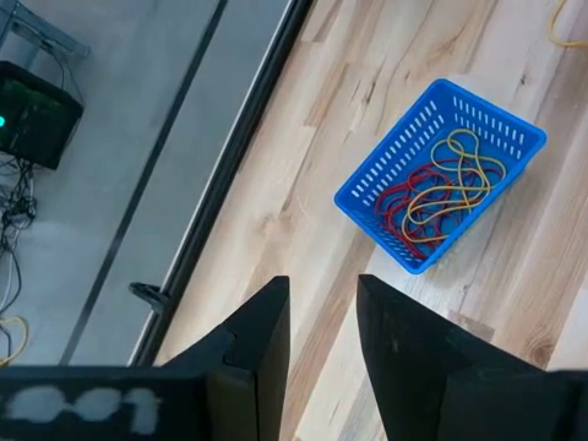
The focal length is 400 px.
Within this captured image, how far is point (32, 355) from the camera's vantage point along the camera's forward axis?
2.180 metres

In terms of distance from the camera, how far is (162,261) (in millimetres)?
1832

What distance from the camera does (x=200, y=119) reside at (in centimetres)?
192.9

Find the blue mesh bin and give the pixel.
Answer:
[441, 173]

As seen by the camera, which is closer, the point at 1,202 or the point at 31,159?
the point at 31,159

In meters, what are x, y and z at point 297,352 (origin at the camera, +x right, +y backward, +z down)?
(0.003, -0.431, 0.144)

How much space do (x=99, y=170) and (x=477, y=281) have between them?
7.695ft

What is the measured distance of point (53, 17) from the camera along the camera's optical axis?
3.165 meters

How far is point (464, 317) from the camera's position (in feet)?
1.170

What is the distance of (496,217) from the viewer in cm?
36.5

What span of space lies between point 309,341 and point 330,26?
1.327 ft

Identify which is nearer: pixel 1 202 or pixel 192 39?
pixel 192 39

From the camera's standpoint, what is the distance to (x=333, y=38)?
1.712 feet

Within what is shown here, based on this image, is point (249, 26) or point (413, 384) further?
point (249, 26)

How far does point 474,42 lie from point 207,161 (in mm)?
1531

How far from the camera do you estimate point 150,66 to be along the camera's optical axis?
7.501 feet

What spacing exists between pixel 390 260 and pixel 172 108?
1.926 meters

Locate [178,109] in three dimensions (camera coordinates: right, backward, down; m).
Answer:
(-0.598, -2.043, -0.572)
